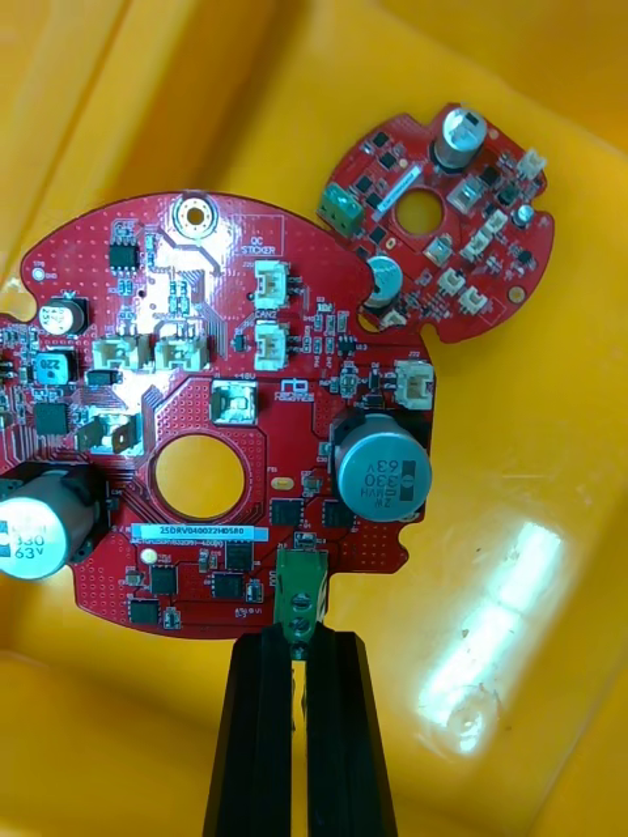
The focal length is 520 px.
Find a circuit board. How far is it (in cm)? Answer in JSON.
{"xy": [489, 245], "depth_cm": 19.8}
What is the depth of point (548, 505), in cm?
22.6
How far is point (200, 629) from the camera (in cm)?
12.0
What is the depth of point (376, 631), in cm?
22.6
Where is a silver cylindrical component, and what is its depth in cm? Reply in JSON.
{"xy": [461, 135], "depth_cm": 18.5}
